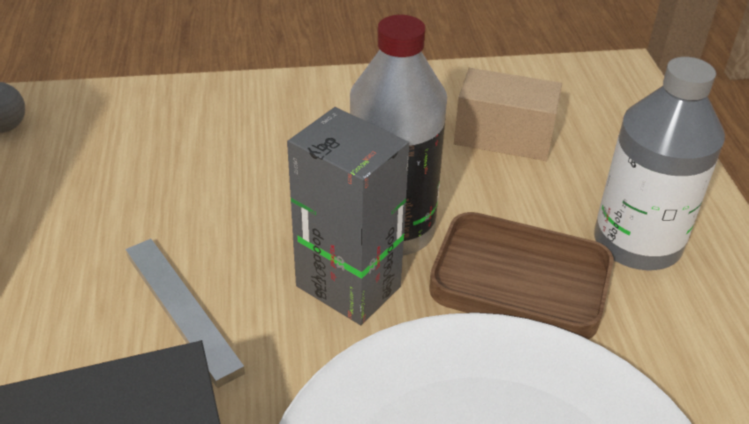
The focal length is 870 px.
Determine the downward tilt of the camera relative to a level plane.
43°
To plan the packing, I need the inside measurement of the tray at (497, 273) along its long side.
114mm
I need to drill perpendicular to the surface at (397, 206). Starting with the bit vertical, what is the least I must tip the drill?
90°
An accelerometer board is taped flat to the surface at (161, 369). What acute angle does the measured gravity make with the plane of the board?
90°
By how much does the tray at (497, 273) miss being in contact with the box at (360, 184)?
20mm
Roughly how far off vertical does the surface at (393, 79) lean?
30°
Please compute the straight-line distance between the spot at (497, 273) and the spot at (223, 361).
205mm
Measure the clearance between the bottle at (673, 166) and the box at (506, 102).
73mm
